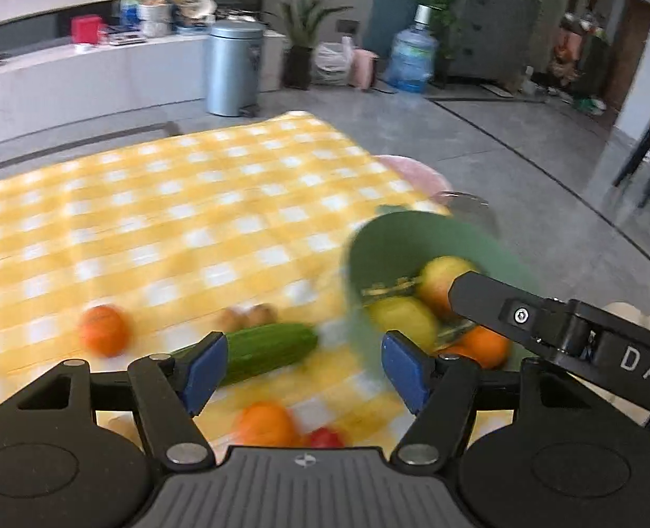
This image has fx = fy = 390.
Is the yellow checked cloth seen at x=155, y=209 further away from the camera than the potted plant seen at x=302, y=25?
no
Can you tell if the cucumber seen at x=268, y=349 is closer to the camera than pixel x=186, y=16?
yes
distance from camera to the metal bin seen at x=234, y=67? Tell me briefly.
Depth: 141.3cm.
The green bowl seen at x=435, y=241 vs the small red fruit seen at x=327, y=436: is the first one farther from the camera?
yes
how far apart the potted plant seen at x=302, y=25 and the orange seen at x=482, y=343
Tell me briefly.
approx 196.8cm
Please tell me the depth of the orange seen at x=482, y=343 as seen from the camera. Tell me briefly.
Somewhere near 32.2cm.
Can you tell how far pixel x=57, y=331 is from the camera? Tell me briefly.
Approximately 28.7cm.
